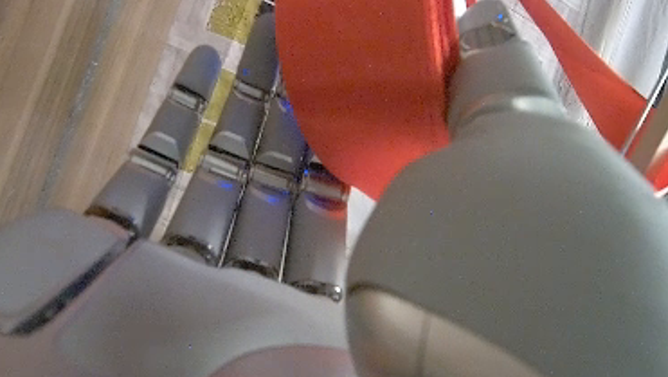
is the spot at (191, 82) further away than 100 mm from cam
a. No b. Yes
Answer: b.
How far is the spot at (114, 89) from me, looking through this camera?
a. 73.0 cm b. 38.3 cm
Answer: b.
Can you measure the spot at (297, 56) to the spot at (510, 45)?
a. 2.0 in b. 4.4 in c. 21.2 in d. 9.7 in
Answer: a.
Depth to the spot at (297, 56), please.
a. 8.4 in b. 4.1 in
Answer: b.
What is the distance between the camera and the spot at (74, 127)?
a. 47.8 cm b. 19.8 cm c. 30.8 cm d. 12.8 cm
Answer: c.
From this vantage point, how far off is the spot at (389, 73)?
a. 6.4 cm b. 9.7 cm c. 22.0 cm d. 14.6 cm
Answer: b.
